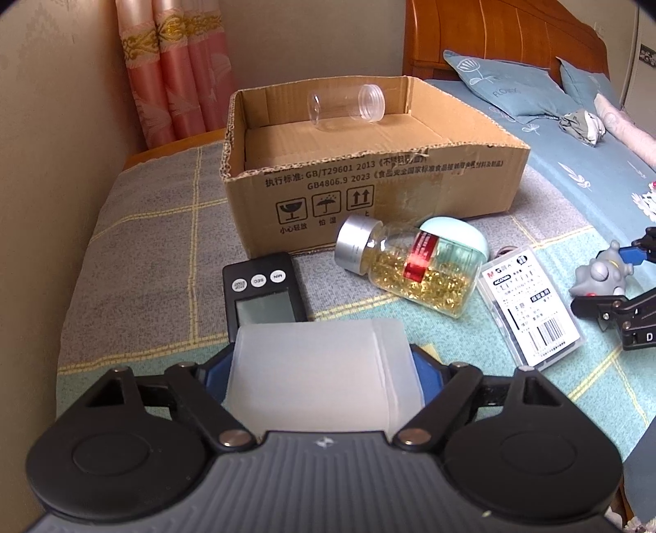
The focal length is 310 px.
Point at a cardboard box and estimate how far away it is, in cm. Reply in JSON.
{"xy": [369, 189], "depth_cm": 20.7}
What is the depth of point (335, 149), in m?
0.323
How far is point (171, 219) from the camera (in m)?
0.278
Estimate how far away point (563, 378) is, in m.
0.159
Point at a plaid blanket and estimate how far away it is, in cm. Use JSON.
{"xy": [144, 246], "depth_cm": 25.0}
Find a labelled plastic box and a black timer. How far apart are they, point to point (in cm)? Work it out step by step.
Labelled plastic box: at (529, 308), depth ≈ 17.6 cm
Black timer: at (263, 295), depth ≈ 20.7 cm
Offset in the image plane ≈ 18.4 cm
Depth offset = 20.7 - 17.6 = 3.1 cm
Straight-line distance = √(offset in the image plane² + depth offset²) = √(18.4² + 3.1²) = 18.7 cm
